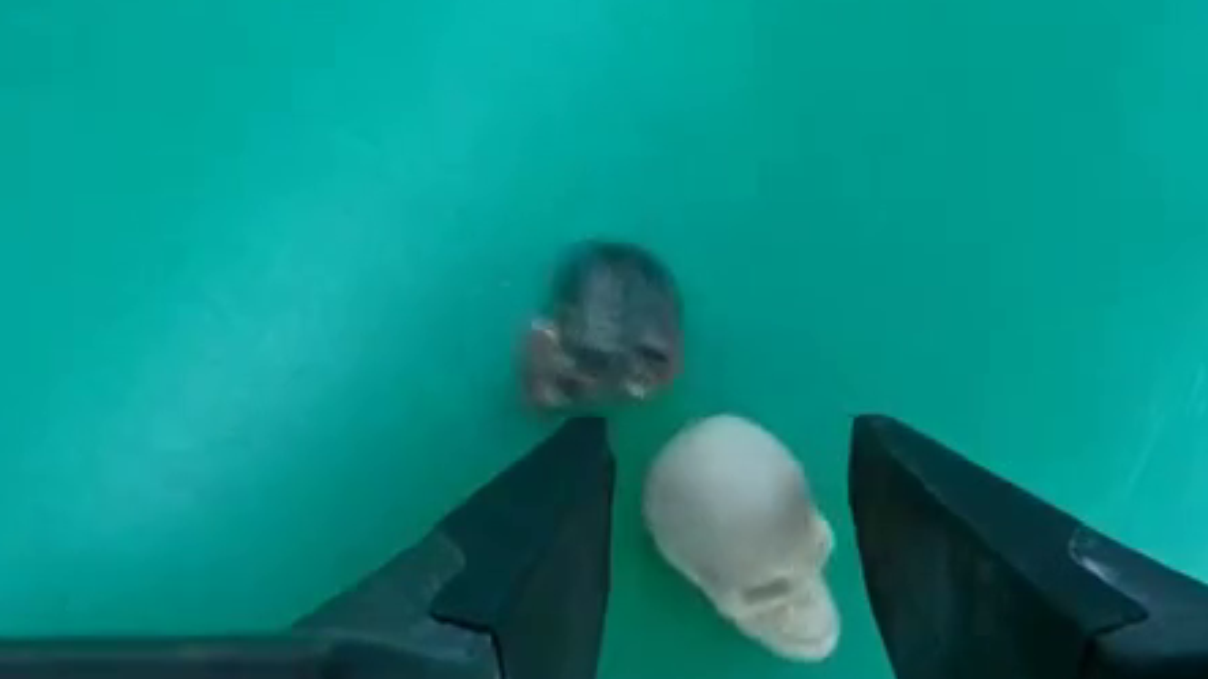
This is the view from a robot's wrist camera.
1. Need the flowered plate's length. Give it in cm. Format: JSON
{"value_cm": null}
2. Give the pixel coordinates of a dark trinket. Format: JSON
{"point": [606, 325]}
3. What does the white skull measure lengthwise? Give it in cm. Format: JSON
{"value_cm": 3.2}
